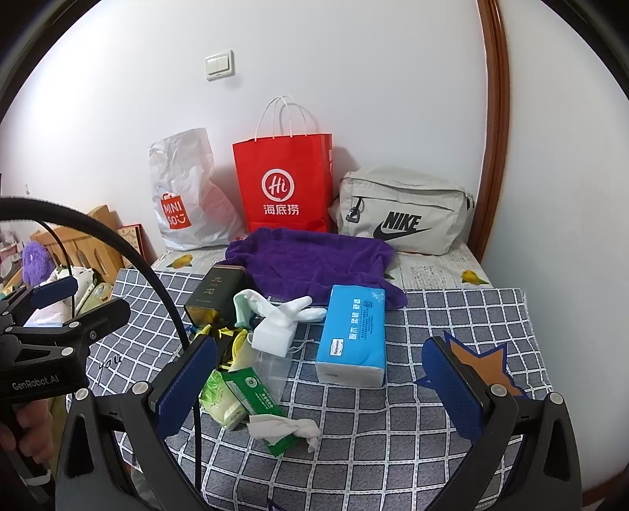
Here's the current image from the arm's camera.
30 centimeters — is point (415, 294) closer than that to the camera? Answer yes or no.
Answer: no
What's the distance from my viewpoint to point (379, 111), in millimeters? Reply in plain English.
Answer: Relative to the camera, point (379, 111) sits at a depth of 542 millimeters.
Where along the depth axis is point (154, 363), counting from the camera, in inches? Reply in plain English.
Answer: Looking through the camera, point (154, 363) is about 12.5 inches away.
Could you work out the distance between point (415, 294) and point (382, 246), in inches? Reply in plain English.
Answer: A string stretched from point (415, 294) to point (382, 246) would measure 6.0 inches.
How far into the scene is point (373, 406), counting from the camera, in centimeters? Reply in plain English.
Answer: In camera coordinates, point (373, 406) has a depth of 27.3 centimeters.
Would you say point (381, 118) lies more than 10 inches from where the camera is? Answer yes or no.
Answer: yes
